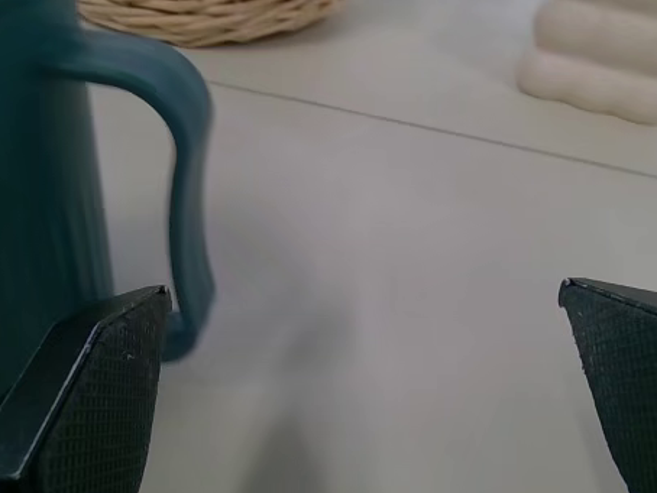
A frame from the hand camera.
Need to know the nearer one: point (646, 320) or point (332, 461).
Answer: point (646, 320)
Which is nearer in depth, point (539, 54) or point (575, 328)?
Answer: point (575, 328)
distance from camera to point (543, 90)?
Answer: approximately 32.7 centimeters
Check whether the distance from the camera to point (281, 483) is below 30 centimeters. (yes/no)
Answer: yes
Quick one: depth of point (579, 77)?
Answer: approximately 31.9 centimeters
